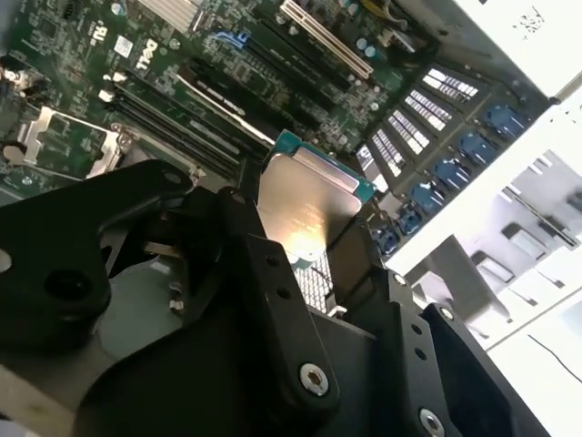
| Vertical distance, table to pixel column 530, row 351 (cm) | 0 |
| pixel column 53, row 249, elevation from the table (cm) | 27 |
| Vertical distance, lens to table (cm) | 32 |
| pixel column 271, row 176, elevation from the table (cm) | 20 |
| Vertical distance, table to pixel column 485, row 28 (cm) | 15 |
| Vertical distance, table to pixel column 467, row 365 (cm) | 26 |
